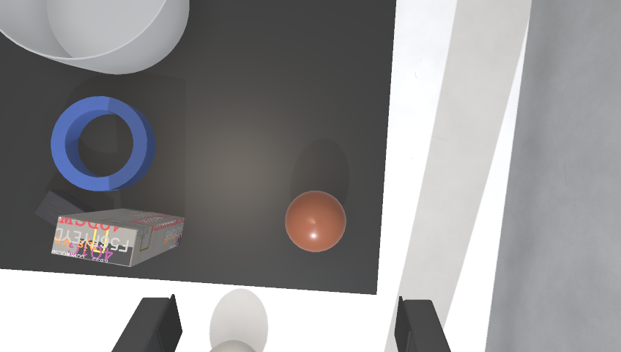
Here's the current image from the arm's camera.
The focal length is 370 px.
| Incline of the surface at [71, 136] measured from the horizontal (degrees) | 90 |
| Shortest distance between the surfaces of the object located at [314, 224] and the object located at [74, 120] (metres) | 0.17 |
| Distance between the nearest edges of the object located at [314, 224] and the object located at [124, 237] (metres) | 0.12 |
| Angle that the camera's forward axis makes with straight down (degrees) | 2 |
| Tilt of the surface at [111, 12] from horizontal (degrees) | 0 |
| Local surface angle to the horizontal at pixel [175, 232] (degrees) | 90 |
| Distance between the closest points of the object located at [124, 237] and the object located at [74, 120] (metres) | 0.02 |
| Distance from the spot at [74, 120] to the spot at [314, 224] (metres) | 0.29 |
